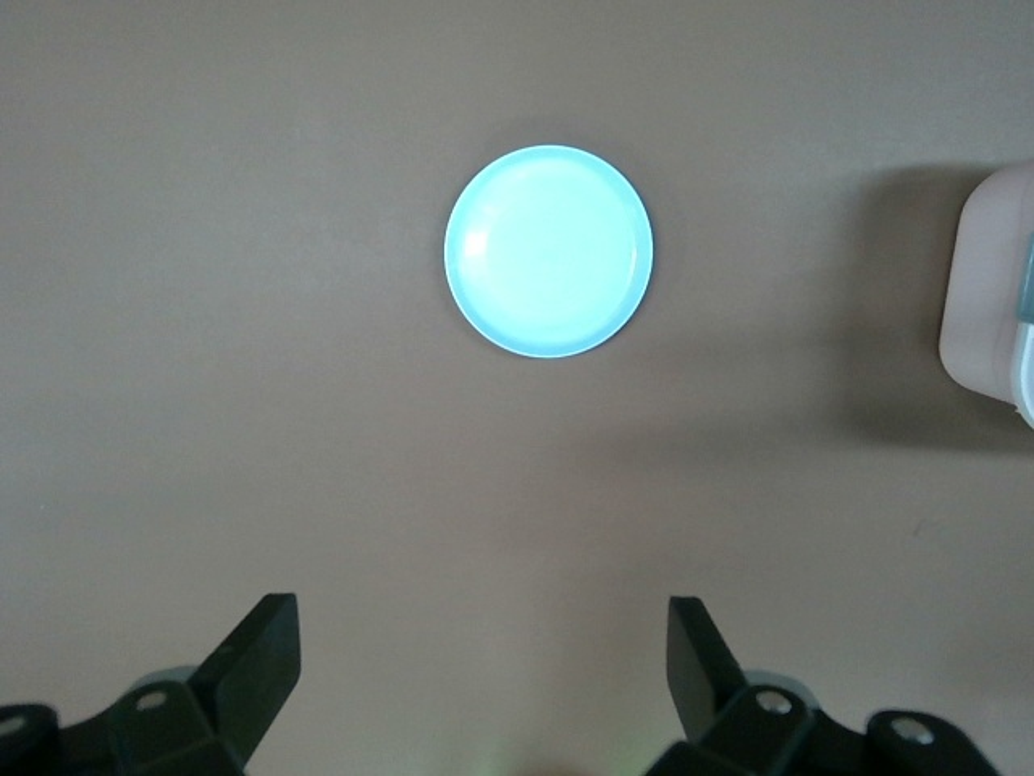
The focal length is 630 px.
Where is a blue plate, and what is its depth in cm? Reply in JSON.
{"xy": [546, 235], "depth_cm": 57.1}
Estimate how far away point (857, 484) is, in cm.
60.2
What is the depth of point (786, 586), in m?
0.624
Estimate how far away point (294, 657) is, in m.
0.152
